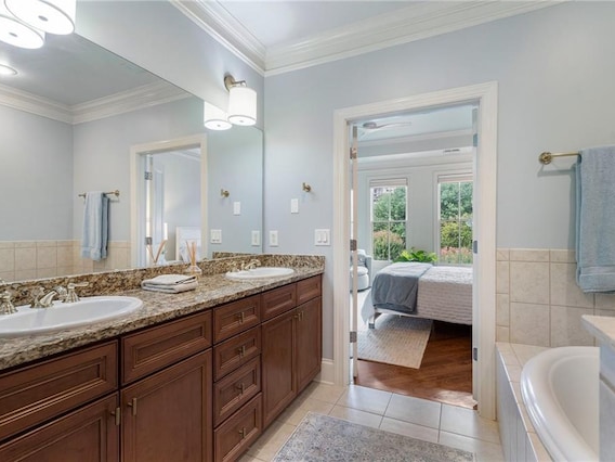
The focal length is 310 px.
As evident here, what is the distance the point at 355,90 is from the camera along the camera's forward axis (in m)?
2.35

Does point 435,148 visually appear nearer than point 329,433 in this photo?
No

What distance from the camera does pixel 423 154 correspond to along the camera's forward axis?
5590 mm

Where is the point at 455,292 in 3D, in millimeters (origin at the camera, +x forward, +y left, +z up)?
(3267, -1541, -638)

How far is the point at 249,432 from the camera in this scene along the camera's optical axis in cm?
160

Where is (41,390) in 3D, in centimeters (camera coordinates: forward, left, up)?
(82, 69, -42)

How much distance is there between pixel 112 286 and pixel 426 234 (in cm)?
543

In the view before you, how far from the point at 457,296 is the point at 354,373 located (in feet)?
4.86

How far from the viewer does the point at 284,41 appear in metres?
2.45

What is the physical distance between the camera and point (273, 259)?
258 centimetres

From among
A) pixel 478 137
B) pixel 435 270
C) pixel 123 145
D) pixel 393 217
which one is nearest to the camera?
pixel 123 145

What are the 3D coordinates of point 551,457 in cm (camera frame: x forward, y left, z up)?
(96, -75, -69)

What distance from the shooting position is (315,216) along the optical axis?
2.45 metres

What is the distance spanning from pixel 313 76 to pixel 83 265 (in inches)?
80.0

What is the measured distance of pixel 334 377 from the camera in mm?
2390

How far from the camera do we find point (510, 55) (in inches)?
76.0

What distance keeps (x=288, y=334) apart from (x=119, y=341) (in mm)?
1112

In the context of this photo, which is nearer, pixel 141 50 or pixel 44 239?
pixel 44 239

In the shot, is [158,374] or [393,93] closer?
[158,374]

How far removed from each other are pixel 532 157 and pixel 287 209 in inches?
66.1

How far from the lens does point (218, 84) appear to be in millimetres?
2223

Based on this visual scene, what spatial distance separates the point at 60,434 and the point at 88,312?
0.51m

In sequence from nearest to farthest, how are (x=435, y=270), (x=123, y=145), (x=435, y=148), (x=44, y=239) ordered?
1. (x=44, y=239)
2. (x=123, y=145)
3. (x=435, y=270)
4. (x=435, y=148)
